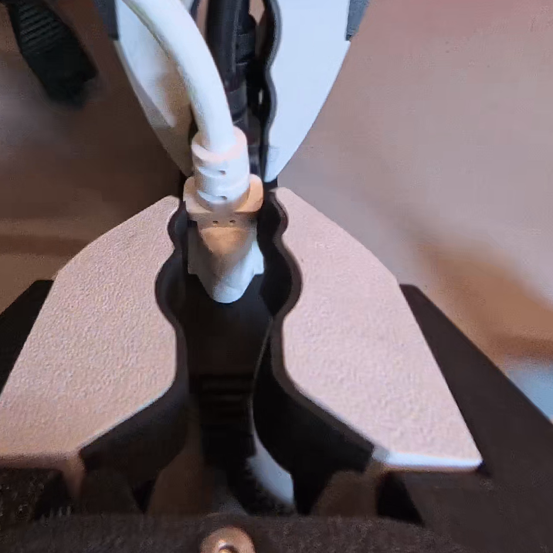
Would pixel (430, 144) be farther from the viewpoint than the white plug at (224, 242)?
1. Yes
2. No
1.

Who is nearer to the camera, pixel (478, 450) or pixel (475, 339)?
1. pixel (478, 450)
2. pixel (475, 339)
1.

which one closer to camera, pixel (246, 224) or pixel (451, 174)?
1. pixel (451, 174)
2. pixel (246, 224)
2.

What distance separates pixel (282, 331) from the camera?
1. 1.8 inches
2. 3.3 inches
2.

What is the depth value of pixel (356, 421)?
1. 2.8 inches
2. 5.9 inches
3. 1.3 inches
1.

